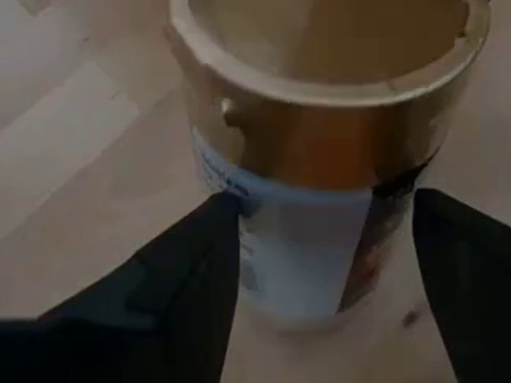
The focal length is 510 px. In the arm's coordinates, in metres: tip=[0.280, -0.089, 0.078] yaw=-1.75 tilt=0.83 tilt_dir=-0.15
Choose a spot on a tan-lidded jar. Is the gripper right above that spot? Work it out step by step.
Tan-lidded jar: at (322, 19)
Going straight down, the gripper lands at: (328, 213)
Gap right in the image ≈ -0.002 m
Gap up in the image ≈ 0.020 m
Image right, in the arm's axes = (cos(yaw), sin(yaw)) = (cos(-1.75), sin(-1.75)) = (-0.178, -0.984)
Image up, in the arm's axes = (-sin(yaw), cos(yaw)) = (0.984, -0.178)
Move = gap right · image right + gap up · image up = -0.002 · (-0.178, -0.984) + 0.020 · (0.984, -0.178) = (0.020, -0.002) m
Target = tip + move = (0.280, -0.089) + (0.020, -0.002) = (0.300, -0.091) m
Distance to move = √(0.020² + (-0.002)²) = 0.02010 m
Lined up (within 0.02 m)? 0.02010 ≥ 0.02, so no
